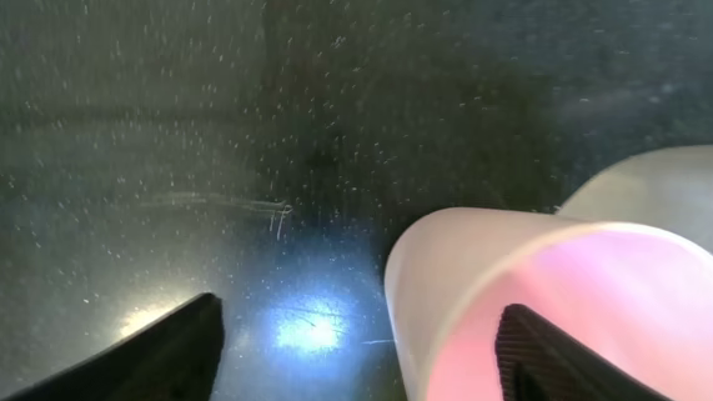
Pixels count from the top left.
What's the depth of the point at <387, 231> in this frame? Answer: Depth: 0.16 m.
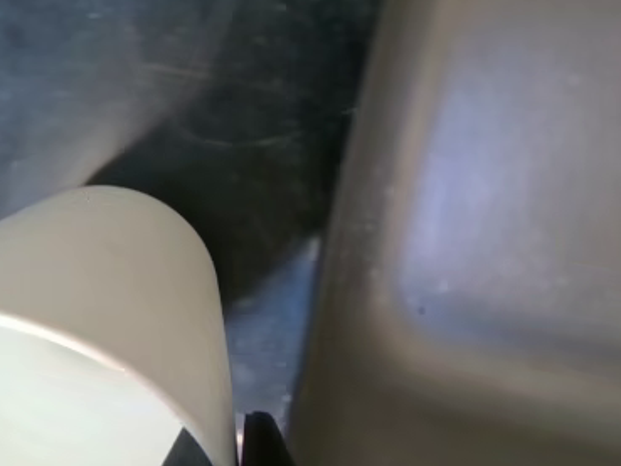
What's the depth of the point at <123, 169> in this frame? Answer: Depth: 0.14 m.
